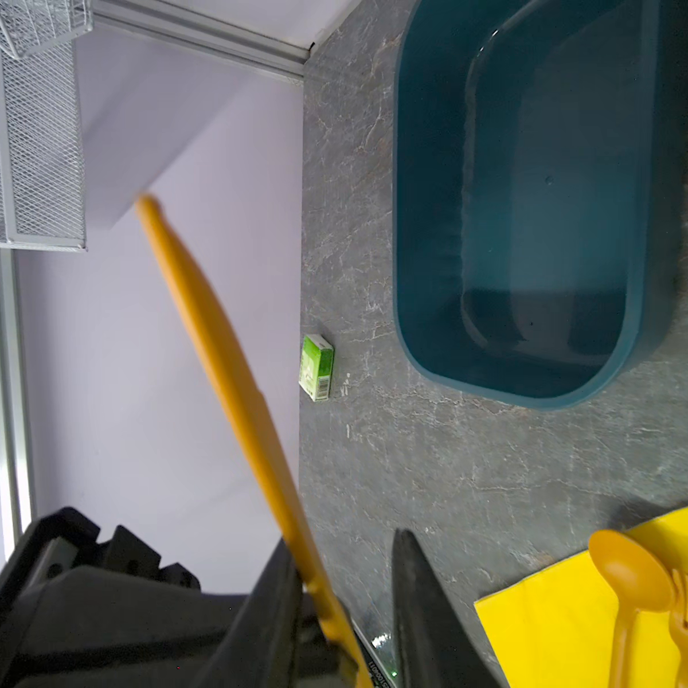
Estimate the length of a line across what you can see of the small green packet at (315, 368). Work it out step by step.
Physical span: about 8.3 cm
Edge pixels: (312, 399), (319, 336)
Apparent span = sqrt((319 - 312)^2 + (399 - 336)^2) = 63 px
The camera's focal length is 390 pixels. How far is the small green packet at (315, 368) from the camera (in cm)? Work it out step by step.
Depth = focal length * physical span / apparent span = 390 * 8.3 / 63 = 51.4 cm
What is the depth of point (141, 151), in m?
0.538
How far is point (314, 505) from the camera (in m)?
0.610
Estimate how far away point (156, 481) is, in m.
0.595
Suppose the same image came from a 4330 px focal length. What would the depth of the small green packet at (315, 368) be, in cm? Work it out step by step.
Depth = focal length * physical span / apparent span = 4330 * 8.3 / 63 = 570.5 cm
